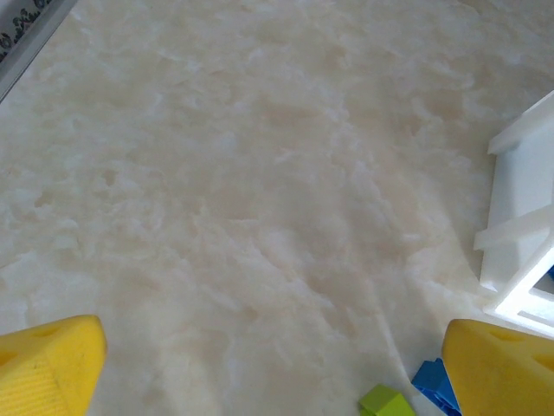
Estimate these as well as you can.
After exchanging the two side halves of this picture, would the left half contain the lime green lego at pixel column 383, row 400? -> yes
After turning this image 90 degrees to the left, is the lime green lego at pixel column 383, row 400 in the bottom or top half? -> top
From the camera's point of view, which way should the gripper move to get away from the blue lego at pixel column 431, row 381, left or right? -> left
